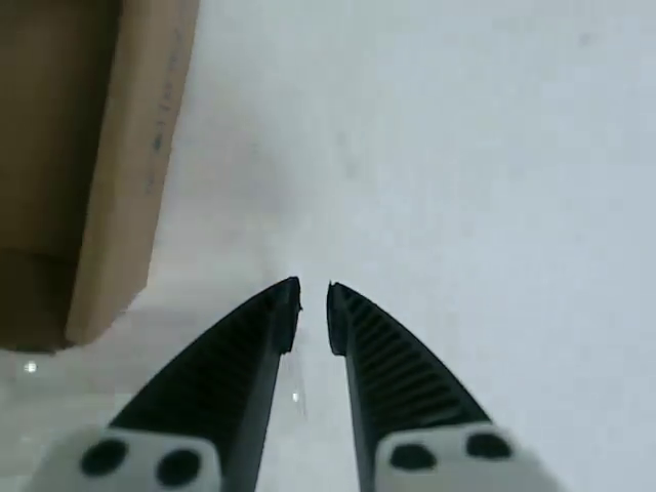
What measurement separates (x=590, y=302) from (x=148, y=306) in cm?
16.8

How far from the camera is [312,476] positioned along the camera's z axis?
0.175 meters

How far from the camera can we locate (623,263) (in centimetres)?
18.6

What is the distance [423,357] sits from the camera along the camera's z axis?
10.5 cm

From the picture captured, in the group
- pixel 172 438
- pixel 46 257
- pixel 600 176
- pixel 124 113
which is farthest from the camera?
pixel 600 176

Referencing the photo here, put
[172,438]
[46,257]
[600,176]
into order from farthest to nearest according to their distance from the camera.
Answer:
[600,176], [46,257], [172,438]

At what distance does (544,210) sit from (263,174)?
107 millimetres

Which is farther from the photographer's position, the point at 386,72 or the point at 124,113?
the point at 386,72

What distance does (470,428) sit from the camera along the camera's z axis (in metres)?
0.084

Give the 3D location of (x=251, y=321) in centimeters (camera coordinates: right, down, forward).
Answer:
(-2.1, 1.9, 11.5)

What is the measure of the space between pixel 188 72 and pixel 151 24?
53 millimetres

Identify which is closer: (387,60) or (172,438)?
(172,438)

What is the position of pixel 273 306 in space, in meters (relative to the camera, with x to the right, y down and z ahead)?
(-0.017, 0.016, 0.121)

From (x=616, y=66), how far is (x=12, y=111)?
212 millimetres

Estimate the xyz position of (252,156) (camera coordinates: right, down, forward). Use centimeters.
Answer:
(-2.9, -3.1, 15.9)

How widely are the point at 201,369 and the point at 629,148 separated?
178mm

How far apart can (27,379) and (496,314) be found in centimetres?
16.8

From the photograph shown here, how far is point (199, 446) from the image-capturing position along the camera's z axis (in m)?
0.073

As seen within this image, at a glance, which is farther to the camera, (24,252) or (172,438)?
(24,252)

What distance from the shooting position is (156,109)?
121mm

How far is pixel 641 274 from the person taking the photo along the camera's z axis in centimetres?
18.8

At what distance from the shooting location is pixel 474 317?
0.178 metres

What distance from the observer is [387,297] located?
172 millimetres
